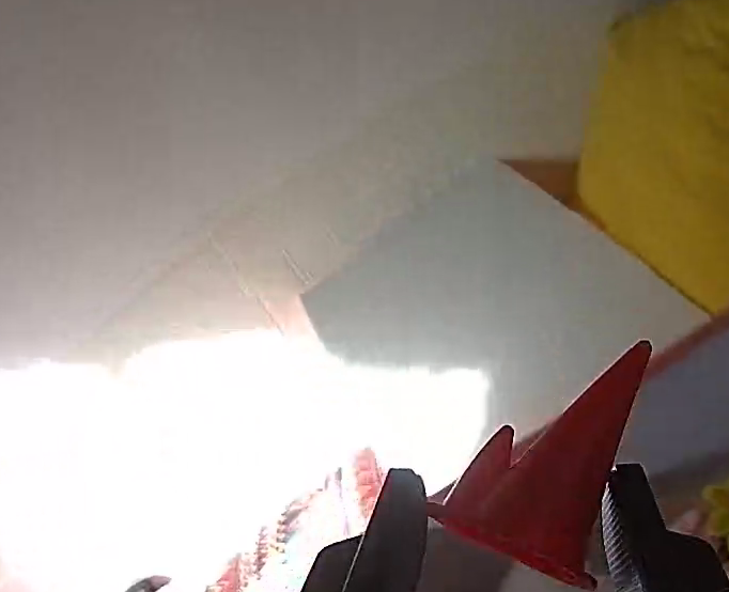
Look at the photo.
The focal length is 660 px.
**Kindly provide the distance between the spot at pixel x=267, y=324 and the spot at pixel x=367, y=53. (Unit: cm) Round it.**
Looks like 35 cm.

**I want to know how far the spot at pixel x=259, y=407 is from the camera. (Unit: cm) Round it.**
Depth: 86 cm.

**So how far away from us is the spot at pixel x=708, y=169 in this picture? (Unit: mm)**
514 mm from the camera.

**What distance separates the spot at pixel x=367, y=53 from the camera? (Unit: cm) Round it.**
Looks like 76 cm.

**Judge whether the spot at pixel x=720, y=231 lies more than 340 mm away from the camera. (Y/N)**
Y

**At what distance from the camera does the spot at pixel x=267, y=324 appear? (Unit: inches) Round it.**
Looks like 33 in.

